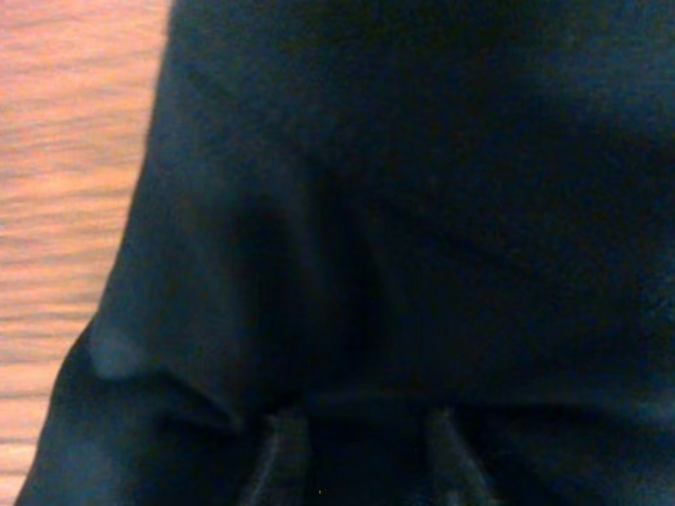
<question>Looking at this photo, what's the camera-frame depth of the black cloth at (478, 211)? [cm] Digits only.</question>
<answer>9.9</answer>
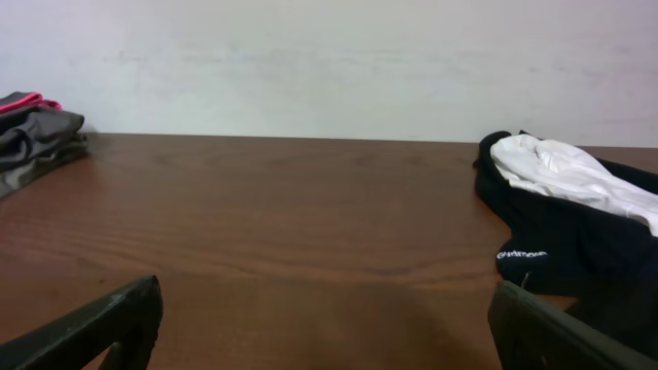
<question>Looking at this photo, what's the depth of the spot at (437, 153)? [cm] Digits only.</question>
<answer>55.9</answer>
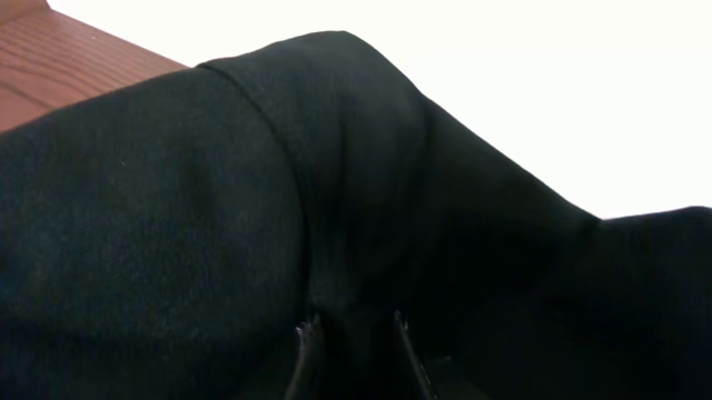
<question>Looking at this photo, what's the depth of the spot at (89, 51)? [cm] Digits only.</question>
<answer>25.7</answer>
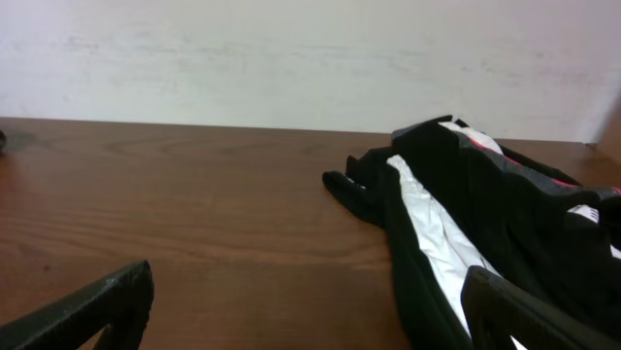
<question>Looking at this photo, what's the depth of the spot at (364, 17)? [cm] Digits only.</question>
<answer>51.7</answer>
